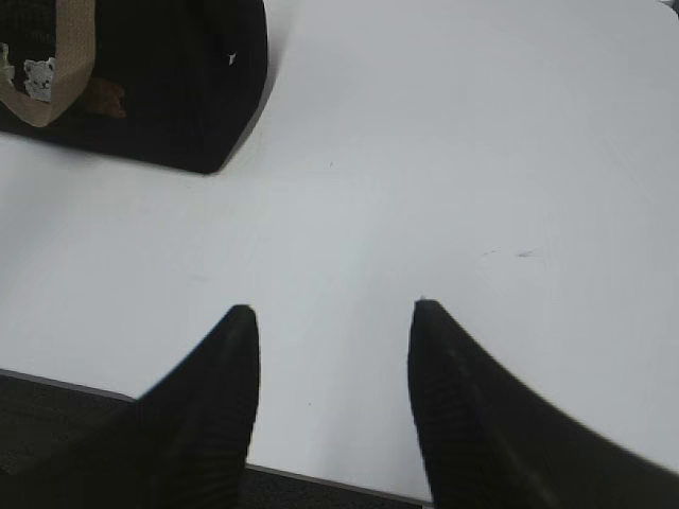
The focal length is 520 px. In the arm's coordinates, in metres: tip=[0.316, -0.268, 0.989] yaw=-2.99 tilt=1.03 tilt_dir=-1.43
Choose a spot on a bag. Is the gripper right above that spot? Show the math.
Bag: pixel (160, 86)
Going straight down, the gripper lands at: (328, 491)
Gap right in the picture ≈ -0.116 m
Gap up in the picture ≈ 0.252 m
Picture right, in the arm's axes = (cos(yaw), sin(yaw)) = (cos(-2.99), sin(-2.99)) = (-0.989, -0.151)
Picture up, in the arm's axes = (-sin(yaw), cos(yaw)) = (0.151, -0.989)
Move = gap right × picture right + gap up × picture up = -0.116 × (-0.989, -0.151) + 0.252 × (0.151, -0.989) = (0.153, -0.232) m
Target = tip + move = (0.316, -0.268) + (0.153, -0.232) = (0.469, -0.500) m
Length of the move = √(0.153² + (-0.232)²) = 0.278 m
Lined up (within 0.02 m)? 0.278 ≥ 0.02, so no
